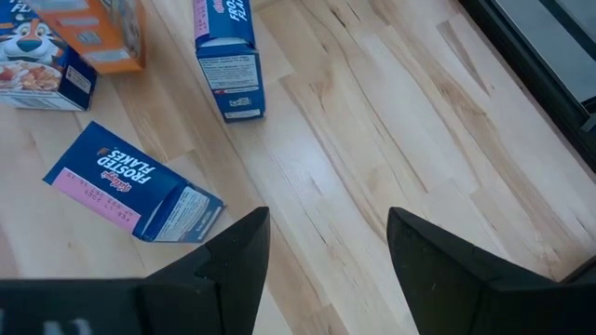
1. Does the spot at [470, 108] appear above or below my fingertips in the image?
In the image, the spot at [470, 108] is above the fingertips.
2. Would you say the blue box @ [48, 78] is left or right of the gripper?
The blue box @ [48, 78]? left.
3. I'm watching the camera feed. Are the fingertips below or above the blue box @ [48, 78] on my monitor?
In the shot, the fingertips are below the blue box @ [48, 78].
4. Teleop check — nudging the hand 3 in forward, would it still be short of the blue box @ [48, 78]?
Yes.
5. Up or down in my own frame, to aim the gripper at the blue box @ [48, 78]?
Move the gripper up.
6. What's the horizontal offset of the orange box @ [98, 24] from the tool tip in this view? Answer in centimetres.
Estimate: 17.2 cm to the left.
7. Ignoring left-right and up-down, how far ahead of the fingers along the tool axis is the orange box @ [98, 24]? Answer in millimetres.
164 mm in the pointing direction.
